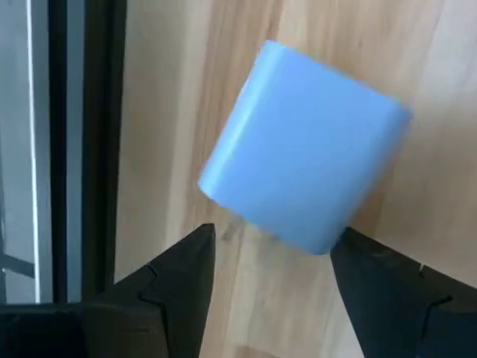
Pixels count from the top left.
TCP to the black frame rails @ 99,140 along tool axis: 0.7 inches
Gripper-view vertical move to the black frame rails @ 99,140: Up
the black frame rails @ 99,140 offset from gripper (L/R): Left 2.5 inches
